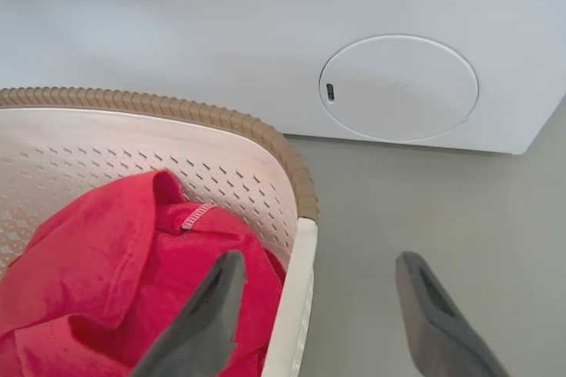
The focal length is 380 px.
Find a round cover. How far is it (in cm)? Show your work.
Position in the image: (399, 86)
Opposite edges: (318, 88), (478, 88)
Apparent size = 478 - 318 = 160 px
Real size ~ 13.3 cm
Depth = focal length * real size / apparent size = 380 * 13.3 / 160 = 31.6 cm
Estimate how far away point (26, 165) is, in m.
0.289
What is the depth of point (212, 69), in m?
0.329
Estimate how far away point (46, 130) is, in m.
0.267
